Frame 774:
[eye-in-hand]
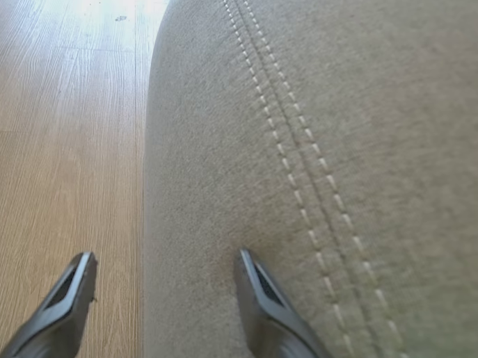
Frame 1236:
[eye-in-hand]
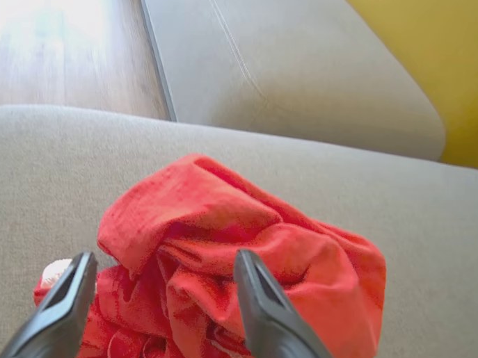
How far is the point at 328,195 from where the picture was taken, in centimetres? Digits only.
46.5
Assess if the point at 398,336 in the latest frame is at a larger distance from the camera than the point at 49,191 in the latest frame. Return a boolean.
true
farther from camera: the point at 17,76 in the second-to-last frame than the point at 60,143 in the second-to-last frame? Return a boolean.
true
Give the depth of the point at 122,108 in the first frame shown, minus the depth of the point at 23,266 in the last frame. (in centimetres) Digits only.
34.4
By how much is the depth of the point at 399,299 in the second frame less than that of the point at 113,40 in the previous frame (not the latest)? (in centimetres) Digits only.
30.6
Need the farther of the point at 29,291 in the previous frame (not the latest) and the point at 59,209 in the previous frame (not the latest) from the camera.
point at 59,209 in the previous frame (not the latest)
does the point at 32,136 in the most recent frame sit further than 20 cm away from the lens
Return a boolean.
true
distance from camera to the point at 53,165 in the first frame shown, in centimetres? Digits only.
47.7
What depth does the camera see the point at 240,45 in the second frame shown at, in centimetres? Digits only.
73.6
